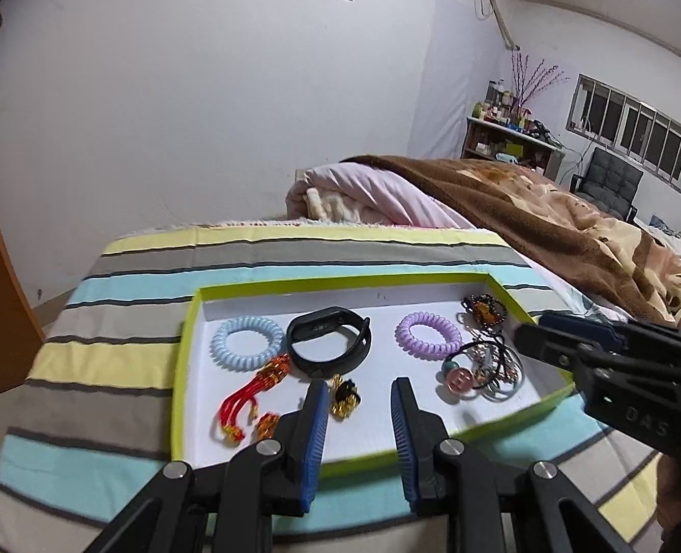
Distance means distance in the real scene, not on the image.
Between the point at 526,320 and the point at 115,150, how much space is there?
1.230 metres

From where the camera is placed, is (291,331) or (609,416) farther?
(291,331)

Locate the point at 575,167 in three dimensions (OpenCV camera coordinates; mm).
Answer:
(1831, -924, 1848)

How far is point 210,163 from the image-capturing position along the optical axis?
43.83 inches

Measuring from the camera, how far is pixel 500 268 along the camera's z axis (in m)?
0.373

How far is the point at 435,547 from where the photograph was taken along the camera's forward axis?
0.116 metres

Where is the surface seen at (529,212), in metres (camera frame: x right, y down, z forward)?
(0.497, -0.183, 0.710)

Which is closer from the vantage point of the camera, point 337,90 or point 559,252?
point 559,252

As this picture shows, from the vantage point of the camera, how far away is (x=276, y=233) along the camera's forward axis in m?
0.386

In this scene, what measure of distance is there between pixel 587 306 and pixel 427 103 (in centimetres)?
175.3

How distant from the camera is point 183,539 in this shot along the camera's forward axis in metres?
0.044

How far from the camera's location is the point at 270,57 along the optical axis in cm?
101.3

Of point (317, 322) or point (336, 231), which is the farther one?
point (336, 231)

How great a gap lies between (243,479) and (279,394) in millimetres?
138

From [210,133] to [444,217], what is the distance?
0.958 m

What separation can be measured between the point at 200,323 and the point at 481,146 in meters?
2.499

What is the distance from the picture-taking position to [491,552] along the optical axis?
0.037 metres

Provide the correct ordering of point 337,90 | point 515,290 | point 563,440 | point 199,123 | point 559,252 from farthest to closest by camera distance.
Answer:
1. point 337,90
2. point 199,123
3. point 559,252
4. point 515,290
5. point 563,440

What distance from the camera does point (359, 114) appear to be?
1.450 meters

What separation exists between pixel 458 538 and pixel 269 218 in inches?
58.01

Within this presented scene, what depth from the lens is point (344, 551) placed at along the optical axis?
0.115 m

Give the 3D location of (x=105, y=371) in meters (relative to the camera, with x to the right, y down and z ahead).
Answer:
(-0.186, 0.068, 0.185)

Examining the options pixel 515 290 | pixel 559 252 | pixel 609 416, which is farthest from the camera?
pixel 559 252
